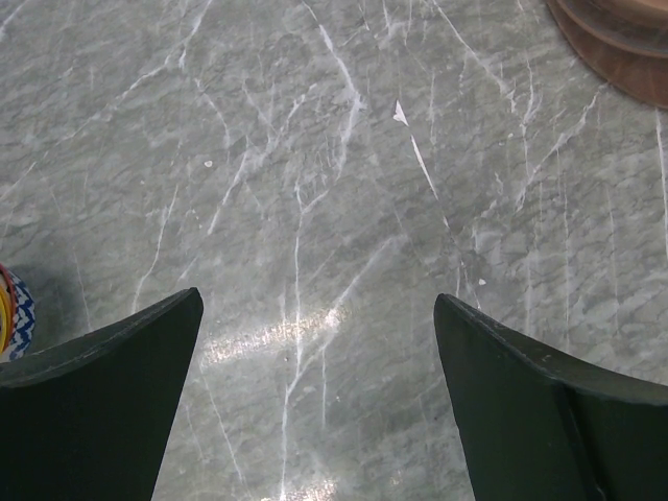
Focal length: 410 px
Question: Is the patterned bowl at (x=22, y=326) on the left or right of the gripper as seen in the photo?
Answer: left

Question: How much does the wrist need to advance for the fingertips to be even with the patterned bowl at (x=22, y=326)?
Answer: 66 mm

